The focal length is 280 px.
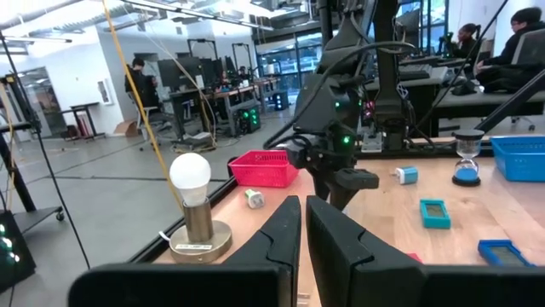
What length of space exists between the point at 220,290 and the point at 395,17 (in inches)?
26.30

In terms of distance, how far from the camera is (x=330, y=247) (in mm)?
74

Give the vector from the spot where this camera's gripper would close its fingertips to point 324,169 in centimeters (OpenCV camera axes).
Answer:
(6.9, 0.1, 32.7)

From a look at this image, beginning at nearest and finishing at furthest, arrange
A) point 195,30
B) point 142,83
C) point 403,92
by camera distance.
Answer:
point 403,92, point 142,83, point 195,30

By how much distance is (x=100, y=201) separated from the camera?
293.3 centimetres

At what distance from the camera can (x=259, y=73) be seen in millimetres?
5109

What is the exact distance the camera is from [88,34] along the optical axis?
5175 mm

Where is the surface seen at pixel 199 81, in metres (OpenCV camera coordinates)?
(-1.121, -1.123, 4.128)

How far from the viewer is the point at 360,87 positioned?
421mm

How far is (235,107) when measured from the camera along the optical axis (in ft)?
14.321

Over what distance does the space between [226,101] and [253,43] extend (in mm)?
1550

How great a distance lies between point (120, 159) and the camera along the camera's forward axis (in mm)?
4469

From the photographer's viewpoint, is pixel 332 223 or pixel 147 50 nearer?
pixel 332 223

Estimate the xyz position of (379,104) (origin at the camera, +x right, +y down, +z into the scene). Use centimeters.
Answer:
(25.5, -12.6, 67.0)

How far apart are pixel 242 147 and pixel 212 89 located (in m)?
1.050

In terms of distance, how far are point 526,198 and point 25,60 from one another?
23.560 ft

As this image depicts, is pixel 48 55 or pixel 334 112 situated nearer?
pixel 334 112

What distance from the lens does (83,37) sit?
5.184 metres

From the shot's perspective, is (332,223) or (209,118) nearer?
(332,223)

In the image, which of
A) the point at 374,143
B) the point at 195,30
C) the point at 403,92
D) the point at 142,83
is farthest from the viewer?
the point at 195,30

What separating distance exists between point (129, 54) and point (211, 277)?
587.0cm

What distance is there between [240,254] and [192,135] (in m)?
4.555

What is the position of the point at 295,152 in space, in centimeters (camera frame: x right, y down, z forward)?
(3.1, -0.7, 42.2)

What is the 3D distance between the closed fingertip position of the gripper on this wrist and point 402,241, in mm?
342

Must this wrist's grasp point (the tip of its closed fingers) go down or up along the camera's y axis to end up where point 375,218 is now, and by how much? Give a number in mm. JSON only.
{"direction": "down", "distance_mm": 84}

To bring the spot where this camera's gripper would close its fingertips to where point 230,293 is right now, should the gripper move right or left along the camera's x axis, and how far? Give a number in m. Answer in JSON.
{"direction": "left", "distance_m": 0.016}

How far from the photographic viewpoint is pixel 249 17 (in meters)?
5.033
